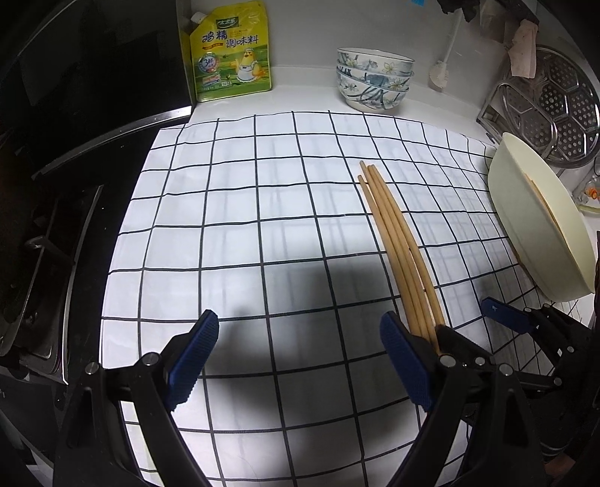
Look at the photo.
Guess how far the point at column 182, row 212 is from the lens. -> ~18.0cm.
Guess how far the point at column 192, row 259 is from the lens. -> ~16.2cm.
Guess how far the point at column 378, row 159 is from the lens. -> ~23.8cm.
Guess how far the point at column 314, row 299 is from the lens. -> ~15.7cm.
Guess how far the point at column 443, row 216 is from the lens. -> ~20.7cm.
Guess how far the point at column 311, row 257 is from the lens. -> ~17.3cm.
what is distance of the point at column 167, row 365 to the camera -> ~6.6cm.
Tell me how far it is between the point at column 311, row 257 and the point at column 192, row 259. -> ~9.2cm.
